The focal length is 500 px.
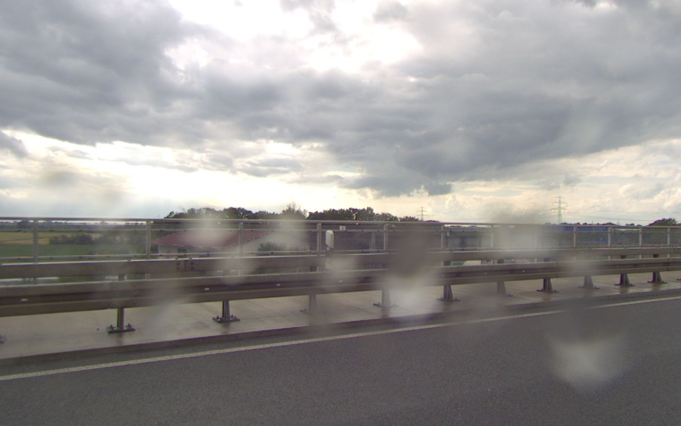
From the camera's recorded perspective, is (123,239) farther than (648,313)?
Yes

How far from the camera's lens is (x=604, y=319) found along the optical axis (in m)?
7.42

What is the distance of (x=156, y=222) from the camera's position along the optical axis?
9381 mm

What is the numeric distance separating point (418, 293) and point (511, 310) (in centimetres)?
163

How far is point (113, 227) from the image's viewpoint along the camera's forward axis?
906 cm

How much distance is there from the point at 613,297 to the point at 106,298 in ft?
28.5

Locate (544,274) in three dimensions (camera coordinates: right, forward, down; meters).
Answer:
(4.15, 10.25, 1.20)

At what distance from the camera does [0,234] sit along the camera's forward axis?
8149 mm

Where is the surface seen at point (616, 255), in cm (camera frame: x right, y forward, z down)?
(595, 1087, 88)

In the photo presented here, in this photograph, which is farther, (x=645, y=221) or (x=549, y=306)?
(x=645, y=221)

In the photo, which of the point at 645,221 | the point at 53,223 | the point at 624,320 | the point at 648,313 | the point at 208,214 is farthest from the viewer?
the point at 645,221

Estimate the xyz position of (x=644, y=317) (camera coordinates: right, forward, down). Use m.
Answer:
(4.51, 7.48, 1.49)

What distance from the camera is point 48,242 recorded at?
8.54 metres

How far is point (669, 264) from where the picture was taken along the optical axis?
39.7ft

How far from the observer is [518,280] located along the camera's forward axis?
1100 centimetres

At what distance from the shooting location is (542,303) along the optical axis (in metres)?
8.70

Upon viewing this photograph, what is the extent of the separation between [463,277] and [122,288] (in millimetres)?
5436

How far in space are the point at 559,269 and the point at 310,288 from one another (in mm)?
5480

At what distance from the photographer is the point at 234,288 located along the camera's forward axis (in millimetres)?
6543

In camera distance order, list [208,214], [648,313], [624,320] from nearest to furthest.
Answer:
[624,320], [648,313], [208,214]

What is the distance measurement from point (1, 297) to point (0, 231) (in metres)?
3.49

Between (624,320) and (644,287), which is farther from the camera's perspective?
(644,287)

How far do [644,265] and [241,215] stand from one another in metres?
9.05
